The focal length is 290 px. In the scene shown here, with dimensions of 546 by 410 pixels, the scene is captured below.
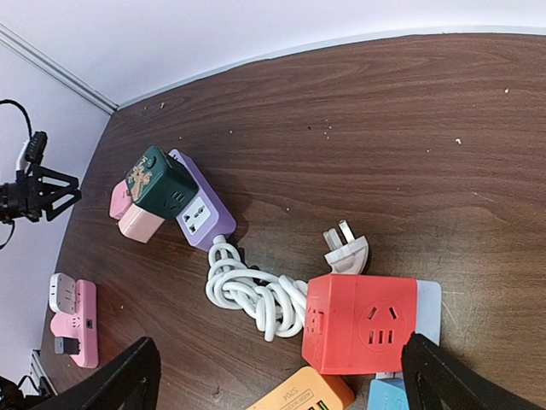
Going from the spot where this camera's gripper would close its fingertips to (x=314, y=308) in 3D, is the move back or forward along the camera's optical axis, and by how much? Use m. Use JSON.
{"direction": "forward", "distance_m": 0.086}

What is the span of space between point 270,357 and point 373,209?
6.49 inches

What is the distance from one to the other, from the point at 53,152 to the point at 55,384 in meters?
0.558

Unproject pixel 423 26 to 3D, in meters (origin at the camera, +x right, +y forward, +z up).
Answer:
(0.189, 0.293, 0.229)

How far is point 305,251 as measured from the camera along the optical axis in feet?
0.876

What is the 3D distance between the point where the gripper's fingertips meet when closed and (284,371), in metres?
0.170

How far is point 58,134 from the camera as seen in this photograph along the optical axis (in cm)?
58.5

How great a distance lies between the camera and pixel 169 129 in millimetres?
473

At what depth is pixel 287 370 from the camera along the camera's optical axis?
231 mm

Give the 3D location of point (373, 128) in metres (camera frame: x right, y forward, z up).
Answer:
(0.098, 0.278, 0.076)

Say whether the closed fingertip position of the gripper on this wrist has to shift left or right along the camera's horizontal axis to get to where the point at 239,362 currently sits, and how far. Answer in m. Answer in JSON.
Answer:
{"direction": "left", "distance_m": 0.039}

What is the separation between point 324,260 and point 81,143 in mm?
710

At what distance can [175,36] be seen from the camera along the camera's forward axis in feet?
1.402

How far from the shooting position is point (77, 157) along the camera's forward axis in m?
0.627

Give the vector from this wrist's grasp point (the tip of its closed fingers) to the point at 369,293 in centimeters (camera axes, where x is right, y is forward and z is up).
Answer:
(5.1, 6.2, 0.3)

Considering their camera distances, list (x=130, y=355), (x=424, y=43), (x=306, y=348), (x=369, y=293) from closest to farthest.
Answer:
(x=130, y=355), (x=369, y=293), (x=306, y=348), (x=424, y=43)

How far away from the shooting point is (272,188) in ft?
1.026

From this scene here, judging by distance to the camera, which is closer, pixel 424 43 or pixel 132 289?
pixel 424 43

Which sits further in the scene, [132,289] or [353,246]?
[132,289]

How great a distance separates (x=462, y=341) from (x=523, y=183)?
0.141 meters

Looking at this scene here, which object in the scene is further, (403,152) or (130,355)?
(403,152)

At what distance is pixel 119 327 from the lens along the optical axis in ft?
1.182

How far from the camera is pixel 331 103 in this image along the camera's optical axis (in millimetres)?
316

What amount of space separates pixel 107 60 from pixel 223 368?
638 millimetres

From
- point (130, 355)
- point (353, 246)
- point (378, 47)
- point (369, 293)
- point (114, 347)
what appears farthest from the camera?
point (114, 347)

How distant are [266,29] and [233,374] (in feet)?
1.486

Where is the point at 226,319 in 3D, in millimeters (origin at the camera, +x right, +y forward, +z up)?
(-53, 281, -120)
